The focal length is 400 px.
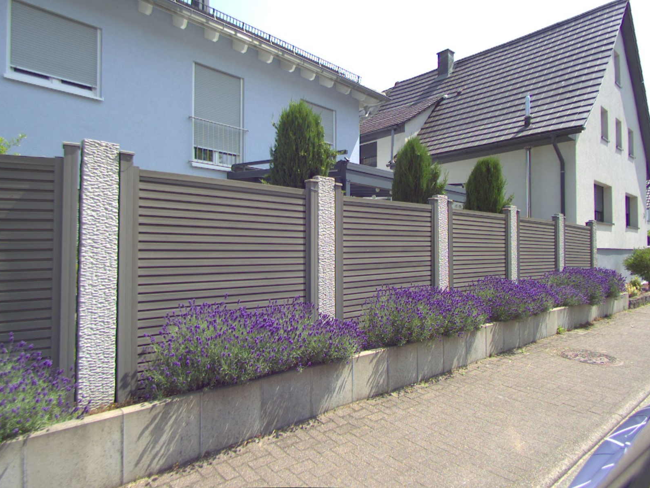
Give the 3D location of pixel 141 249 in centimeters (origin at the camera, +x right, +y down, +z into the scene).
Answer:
(-145, 4, 309)

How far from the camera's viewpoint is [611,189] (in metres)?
14.2

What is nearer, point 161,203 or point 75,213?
point 75,213

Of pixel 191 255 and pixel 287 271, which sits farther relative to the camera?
pixel 287 271

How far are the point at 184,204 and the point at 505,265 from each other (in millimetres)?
5939

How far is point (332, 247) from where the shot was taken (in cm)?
445

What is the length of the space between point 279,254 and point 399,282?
198cm

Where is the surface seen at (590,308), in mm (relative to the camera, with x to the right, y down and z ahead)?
(5058, 1186, 8135)

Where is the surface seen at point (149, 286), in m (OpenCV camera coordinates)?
(-1.40, 0.33, 3.12)

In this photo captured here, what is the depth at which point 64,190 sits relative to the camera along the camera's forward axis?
2.72 meters

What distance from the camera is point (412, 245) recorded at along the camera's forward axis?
5.48 metres

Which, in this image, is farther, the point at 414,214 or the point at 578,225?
the point at 578,225

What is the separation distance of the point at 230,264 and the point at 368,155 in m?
14.5

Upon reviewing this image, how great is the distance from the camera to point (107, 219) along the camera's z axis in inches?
115

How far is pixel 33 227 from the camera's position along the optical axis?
8.67 ft

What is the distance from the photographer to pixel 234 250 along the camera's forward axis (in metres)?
3.68

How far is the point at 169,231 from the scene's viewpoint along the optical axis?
3.26 m

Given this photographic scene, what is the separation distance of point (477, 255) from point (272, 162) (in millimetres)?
3777

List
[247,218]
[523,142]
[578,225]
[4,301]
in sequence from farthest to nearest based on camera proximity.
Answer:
[523,142]
[578,225]
[247,218]
[4,301]

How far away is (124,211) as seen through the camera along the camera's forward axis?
9.71 ft

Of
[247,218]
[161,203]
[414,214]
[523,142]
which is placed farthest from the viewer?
[523,142]

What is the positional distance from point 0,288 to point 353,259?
3301 millimetres

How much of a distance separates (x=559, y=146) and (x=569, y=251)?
3677 millimetres
